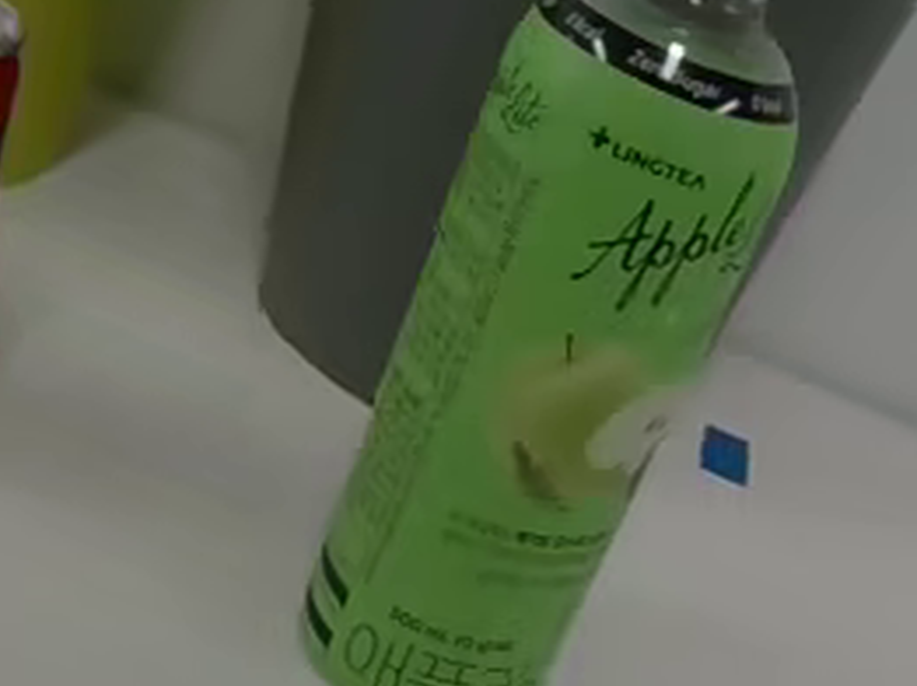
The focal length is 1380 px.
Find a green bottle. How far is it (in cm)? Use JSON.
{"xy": [621, 169], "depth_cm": 25.6}
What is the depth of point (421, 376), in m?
0.29
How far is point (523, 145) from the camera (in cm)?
26.1
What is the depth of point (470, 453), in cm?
28.5
